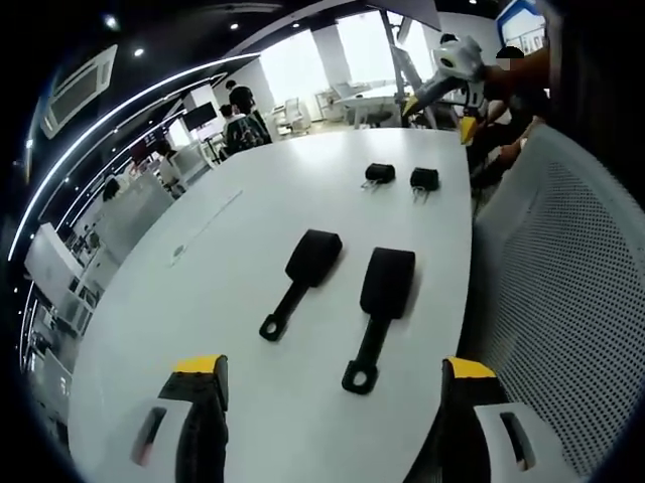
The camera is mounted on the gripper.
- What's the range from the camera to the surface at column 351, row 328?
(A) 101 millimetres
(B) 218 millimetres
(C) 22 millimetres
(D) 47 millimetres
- (B)
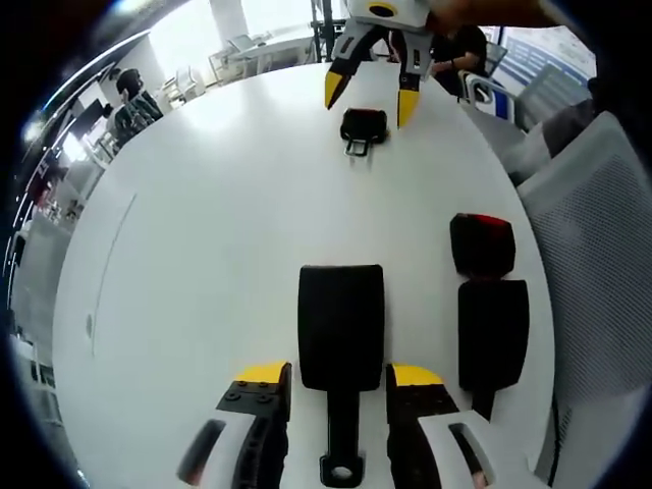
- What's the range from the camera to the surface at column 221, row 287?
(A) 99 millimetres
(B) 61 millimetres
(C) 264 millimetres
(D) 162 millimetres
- (D)
